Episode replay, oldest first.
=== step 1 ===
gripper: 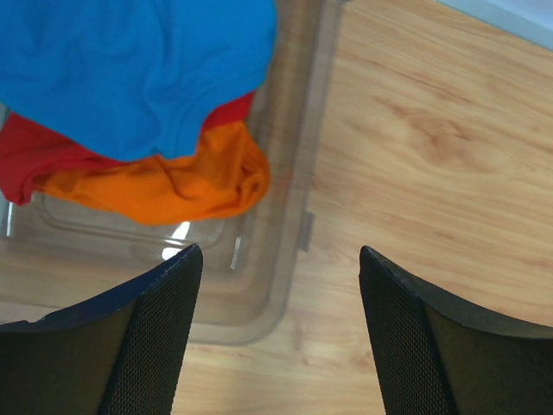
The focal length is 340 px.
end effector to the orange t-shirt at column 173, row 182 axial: 142 millimeters.
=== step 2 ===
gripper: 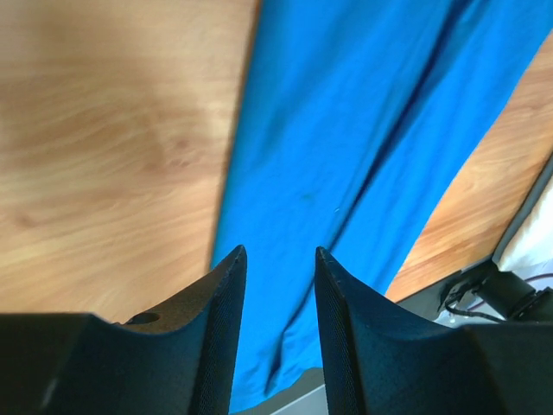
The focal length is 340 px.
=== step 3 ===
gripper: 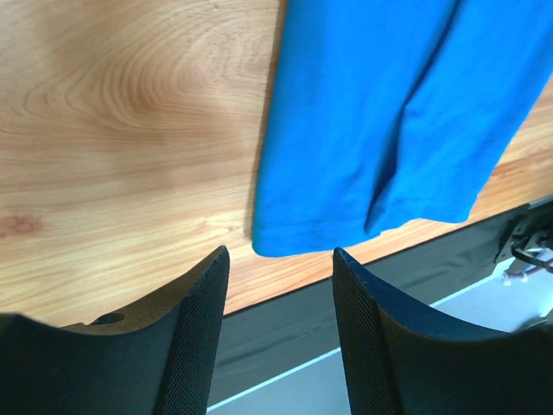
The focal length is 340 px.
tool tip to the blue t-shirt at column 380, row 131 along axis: 84 millimeters.
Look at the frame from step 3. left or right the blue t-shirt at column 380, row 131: Right.
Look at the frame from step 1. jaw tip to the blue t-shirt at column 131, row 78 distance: 197 millimeters.
